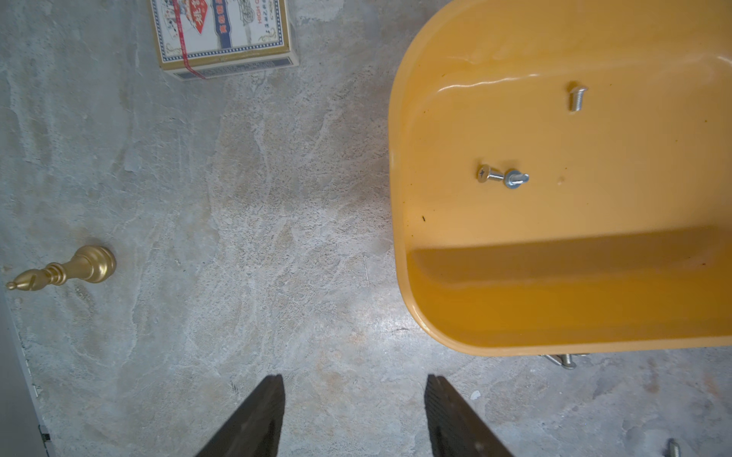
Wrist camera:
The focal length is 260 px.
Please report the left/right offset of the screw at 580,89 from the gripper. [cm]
Right 13.9 centimetres.
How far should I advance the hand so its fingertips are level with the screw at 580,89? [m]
0.119 metres.
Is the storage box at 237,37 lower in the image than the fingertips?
No.
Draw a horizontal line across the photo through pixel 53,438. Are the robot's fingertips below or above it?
Above.
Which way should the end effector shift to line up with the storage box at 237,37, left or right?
Left.
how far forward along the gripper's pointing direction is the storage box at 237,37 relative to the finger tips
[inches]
5.2 inches.
